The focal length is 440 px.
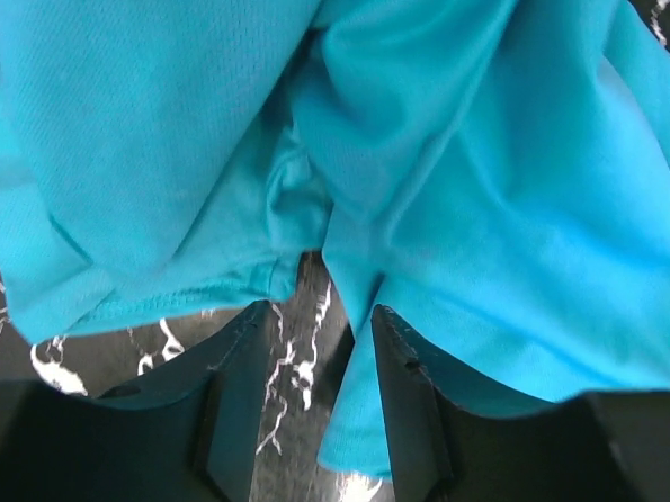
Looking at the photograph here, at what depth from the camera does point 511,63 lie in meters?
0.149

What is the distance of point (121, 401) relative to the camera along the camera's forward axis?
2.59 inches

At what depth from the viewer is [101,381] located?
22.1cm

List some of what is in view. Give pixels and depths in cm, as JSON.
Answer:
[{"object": "t-shirt", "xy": [438, 189], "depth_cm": 16.7}]

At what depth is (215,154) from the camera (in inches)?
5.67

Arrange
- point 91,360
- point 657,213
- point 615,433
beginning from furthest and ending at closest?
point 91,360 → point 657,213 → point 615,433

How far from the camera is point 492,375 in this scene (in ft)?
0.675

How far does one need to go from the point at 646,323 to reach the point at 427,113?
15.8 centimetres

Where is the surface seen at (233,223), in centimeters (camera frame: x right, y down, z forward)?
(-4.0, -1.1, 17.4)

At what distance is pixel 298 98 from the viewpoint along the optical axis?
14.3 centimetres

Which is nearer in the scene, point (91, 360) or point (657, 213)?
point (657, 213)

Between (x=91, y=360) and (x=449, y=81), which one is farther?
(x=91, y=360)

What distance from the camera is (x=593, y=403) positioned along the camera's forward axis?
0.035 m

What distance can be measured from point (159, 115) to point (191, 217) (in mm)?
40

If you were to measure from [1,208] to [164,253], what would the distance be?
0.288 feet

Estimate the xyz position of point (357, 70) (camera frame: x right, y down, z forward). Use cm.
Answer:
(0.6, -5.0, 12.3)

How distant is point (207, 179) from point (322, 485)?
18.1cm

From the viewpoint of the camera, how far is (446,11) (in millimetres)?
117
